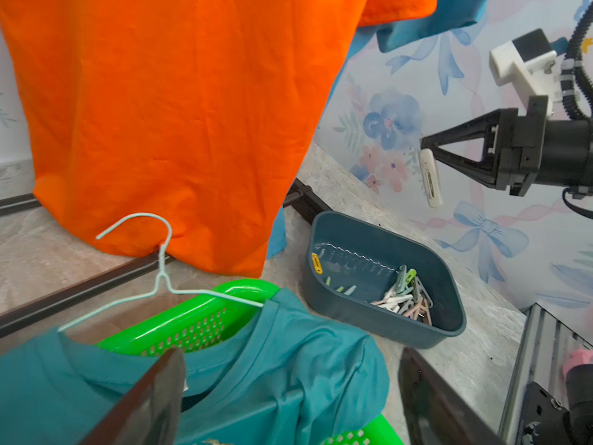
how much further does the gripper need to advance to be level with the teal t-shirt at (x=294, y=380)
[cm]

roughly 10.1cm

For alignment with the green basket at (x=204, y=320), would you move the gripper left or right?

left

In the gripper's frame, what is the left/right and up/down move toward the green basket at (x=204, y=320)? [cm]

left 8.7cm; down 15.7cm

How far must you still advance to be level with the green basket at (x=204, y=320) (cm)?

roughly 14.9cm

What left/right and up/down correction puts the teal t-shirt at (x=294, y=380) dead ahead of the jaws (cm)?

right 0.2cm; down 17.0cm

